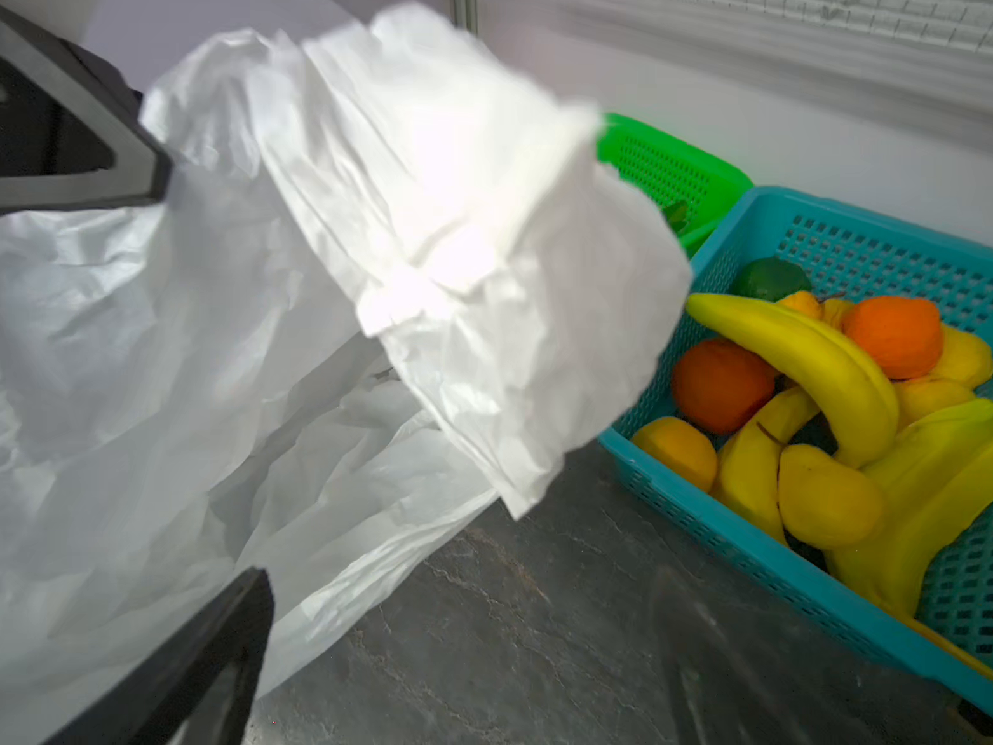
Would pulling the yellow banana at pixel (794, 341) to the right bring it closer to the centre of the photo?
no
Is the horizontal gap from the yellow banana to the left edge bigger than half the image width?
yes
